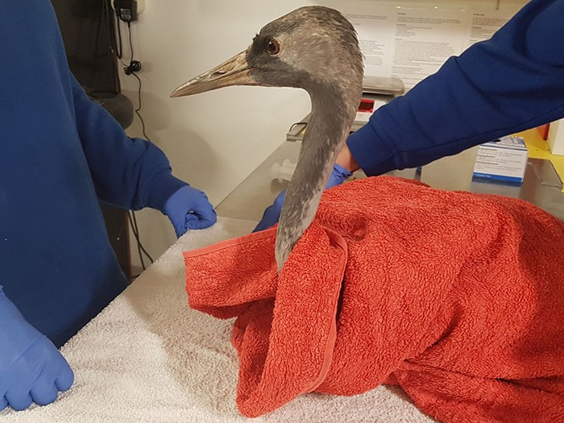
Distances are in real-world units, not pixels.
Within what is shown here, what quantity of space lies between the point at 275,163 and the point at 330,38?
773 millimetres

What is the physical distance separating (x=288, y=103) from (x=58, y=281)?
1.04 m

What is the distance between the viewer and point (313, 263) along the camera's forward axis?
21.0 inches

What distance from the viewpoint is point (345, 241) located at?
575mm

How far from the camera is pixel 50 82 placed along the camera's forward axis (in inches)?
32.2

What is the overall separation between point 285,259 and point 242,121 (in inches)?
50.7

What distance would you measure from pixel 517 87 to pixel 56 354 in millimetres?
664

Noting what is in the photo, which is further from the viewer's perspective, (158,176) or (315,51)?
(158,176)

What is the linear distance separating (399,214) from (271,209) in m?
0.26

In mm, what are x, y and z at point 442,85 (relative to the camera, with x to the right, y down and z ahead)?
(233, -182, 784)

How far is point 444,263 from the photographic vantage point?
0.56m

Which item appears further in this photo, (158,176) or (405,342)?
(158,176)

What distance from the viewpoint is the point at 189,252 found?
0.66m

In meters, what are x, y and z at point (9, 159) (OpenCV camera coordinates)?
(-0.39, -0.07, 0.77)

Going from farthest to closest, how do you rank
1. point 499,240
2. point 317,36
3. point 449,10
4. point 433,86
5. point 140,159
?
point 449,10 > point 140,159 > point 433,86 > point 499,240 > point 317,36

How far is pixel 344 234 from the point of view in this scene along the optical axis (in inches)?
25.2

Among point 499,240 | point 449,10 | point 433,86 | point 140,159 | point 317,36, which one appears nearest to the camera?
point 317,36

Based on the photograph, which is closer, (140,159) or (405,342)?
(405,342)

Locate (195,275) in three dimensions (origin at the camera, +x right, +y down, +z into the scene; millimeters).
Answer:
(-102, 76, 636)

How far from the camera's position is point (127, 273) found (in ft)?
6.73

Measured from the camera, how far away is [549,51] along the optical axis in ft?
2.32

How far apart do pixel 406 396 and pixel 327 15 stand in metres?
0.41

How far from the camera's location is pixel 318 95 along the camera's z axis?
1.76 ft
